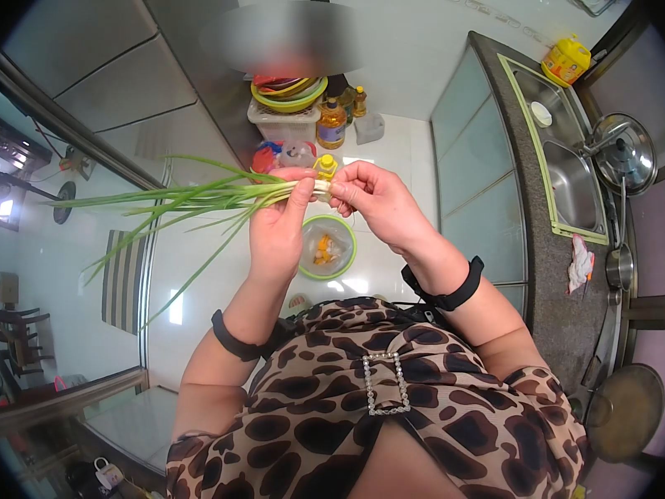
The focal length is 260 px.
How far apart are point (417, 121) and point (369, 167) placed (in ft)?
4.414

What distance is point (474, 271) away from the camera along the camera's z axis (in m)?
0.267

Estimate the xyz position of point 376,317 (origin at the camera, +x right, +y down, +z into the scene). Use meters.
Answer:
(0.067, 0.104, 0.375)

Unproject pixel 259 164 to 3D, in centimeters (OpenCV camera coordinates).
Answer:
(-37.1, -43.1, 120.6)

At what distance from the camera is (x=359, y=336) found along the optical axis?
0.793 feet

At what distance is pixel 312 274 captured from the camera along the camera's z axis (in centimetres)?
100.6

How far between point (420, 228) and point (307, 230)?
0.826m

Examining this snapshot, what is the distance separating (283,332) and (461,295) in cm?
23.1

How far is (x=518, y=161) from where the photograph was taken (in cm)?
56.5

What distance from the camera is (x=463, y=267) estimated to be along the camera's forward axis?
10.33 inches

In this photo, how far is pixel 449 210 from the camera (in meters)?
1.098

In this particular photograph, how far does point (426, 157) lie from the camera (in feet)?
4.373

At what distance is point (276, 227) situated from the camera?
9.63 inches

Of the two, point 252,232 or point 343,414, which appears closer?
point 343,414

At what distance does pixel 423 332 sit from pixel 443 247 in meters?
0.092

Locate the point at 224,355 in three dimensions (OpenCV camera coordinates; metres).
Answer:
(-0.131, 0.128, 0.270)

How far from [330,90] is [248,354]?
115.4 centimetres

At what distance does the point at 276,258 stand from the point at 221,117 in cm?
99.8

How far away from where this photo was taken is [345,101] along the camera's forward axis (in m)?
1.141
